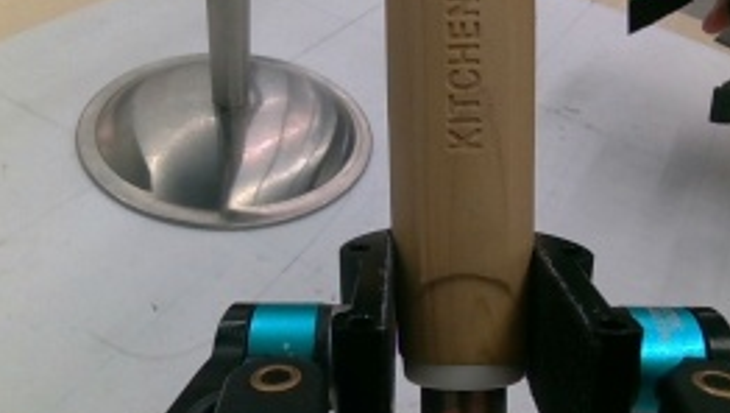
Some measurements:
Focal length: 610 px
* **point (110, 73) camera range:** 35.0 cm
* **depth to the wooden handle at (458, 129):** 8.7 cm
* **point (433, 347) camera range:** 8.4 cm
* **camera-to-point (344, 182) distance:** 30.5 cm
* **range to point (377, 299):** 7.3 cm
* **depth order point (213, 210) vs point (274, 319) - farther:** Point (213, 210)
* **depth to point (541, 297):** 8.2 cm
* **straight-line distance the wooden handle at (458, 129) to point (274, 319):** 3.7 cm
